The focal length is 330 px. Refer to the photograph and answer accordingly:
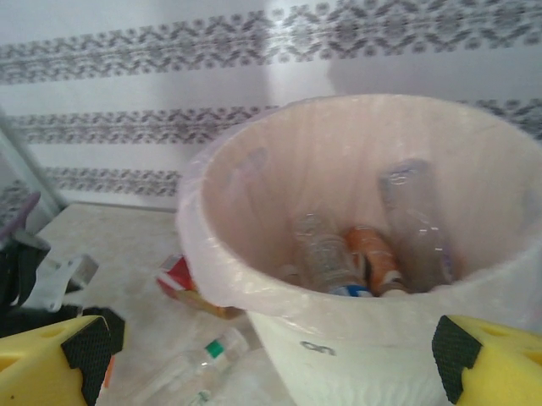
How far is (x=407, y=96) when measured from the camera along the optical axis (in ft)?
1.109

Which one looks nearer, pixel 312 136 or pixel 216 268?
pixel 216 268

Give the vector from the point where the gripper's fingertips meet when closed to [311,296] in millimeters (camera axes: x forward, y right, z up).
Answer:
(86, 21, -13)

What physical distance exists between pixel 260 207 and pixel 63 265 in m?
0.247

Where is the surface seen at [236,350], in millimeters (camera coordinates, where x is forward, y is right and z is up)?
(442, -46, -192)

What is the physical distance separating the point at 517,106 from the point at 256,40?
357 millimetres

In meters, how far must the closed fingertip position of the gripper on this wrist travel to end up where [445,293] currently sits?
0.112

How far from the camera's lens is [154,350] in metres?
0.495

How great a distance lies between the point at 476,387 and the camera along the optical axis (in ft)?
0.251

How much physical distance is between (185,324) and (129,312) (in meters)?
0.110

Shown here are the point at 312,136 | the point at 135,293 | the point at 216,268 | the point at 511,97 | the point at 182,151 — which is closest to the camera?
the point at 216,268

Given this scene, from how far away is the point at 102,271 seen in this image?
0.642 meters

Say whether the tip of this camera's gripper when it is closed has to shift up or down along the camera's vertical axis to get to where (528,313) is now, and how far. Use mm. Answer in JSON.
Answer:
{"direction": "down", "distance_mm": 25}

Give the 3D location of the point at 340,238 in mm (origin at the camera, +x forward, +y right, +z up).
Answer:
(385, 80, -37)

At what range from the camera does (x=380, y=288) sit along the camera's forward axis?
1.114 ft

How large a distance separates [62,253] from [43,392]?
2.474 feet

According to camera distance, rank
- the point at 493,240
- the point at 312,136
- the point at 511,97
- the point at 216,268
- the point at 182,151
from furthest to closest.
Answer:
the point at 182,151, the point at 511,97, the point at 312,136, the point at 493,240, the point at 216,268

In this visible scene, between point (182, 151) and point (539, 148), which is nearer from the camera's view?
point (539, 148)

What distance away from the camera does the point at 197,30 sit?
1.585 feet

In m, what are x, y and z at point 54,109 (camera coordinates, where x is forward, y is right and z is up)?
(0.669, -0.440, 0.197)

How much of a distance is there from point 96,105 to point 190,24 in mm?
272

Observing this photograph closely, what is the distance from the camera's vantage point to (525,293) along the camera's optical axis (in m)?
0.175

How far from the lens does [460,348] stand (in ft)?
0.270

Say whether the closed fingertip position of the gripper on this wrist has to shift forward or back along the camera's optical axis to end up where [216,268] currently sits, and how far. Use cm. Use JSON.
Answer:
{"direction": "forward", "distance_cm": 12.6}

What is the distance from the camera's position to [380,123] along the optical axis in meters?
0.364

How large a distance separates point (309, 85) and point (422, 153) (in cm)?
20.8
